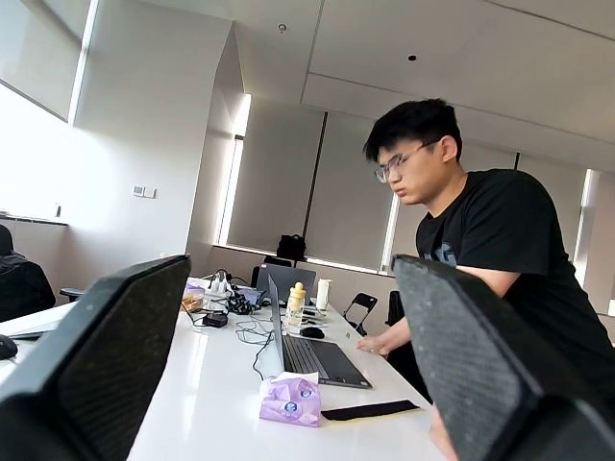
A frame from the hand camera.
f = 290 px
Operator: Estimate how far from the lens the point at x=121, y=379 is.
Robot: 6.8 centimetres
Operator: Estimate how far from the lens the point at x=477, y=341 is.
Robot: 6.2 centimetres
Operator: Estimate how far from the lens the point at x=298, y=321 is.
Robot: 122.3 centimetres
